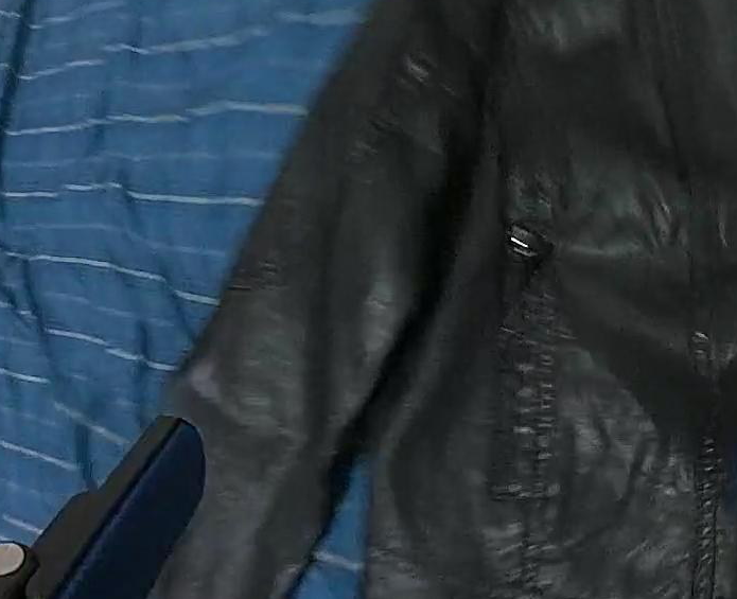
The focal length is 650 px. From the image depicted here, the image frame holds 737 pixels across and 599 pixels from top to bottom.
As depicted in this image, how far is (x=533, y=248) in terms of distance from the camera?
30.7 centimetres

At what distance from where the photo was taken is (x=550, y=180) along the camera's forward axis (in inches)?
11.93

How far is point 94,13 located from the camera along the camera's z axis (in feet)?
1.91

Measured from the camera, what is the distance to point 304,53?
44.6 centimetres

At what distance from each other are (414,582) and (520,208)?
0.643 feet

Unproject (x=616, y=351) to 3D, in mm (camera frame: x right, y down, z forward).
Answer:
(114, 26, 287)

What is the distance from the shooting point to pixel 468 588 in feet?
0.98

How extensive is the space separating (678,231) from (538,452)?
0.406 ft

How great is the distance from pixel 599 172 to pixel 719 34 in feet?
0.30

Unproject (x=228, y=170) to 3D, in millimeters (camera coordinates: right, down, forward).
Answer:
(-105, -94, 473)

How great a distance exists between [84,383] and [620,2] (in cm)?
49.3

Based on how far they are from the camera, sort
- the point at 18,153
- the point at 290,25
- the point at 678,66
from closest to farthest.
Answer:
the point at 678,66 < the point at 290,25 < the point at 18,153

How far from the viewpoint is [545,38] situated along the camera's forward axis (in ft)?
0.99

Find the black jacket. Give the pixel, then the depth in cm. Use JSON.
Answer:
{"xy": [729, 169], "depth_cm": 26.6}

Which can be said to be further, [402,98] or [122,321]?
[122,321]

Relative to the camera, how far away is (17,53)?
635 millimetres

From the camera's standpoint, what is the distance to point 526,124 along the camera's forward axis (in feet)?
1.01

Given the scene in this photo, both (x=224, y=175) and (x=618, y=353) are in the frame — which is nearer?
(x=618, y=353)

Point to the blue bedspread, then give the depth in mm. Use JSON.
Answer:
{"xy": [124, 169], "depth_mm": 533}
